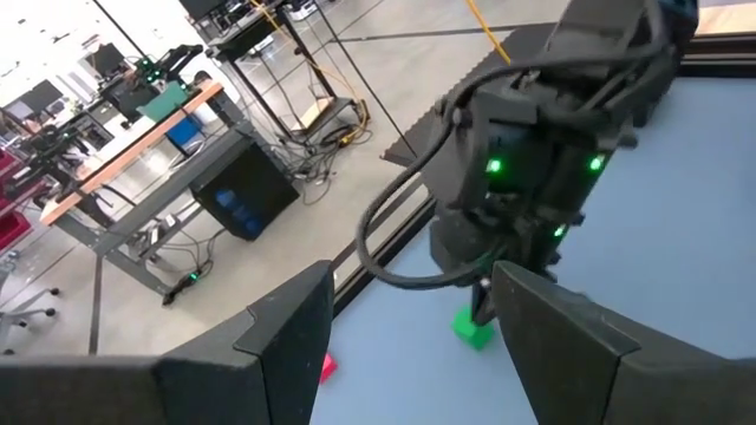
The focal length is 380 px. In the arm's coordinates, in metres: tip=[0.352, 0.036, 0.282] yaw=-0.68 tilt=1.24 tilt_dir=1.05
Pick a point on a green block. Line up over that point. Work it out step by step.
Green block: at (475, 331)
Spot straight below the gripper: below the image
Gap right in the image ~ -0.031 m
Gap up in the image ~ 0.153 m
Image right, in the arm's axes = (cos(yaw), sin(yaw)) = (cos(-0.68), sin(-0.68)) = (0.778, -0.629)
Image up, in the arm's axes = (-sin(yaw), cos(yaw)) = (0.629, 0.778)
Move = gap right * image right + gap up * image up = -0.031 * (0.778, -0.629) + 0.153 * (0.629, 0.778) = (0.072, 0.139) m
Target = tip + move = (0.352, 0.036) + (0.072, 0.139) = (0.424, 0.175) m
Length of the move = sqrt(0.072**2 + 0.139**2) = 0.157 m
Already lined up (within 0.02 m)? 0.157 >= 0.02, so no
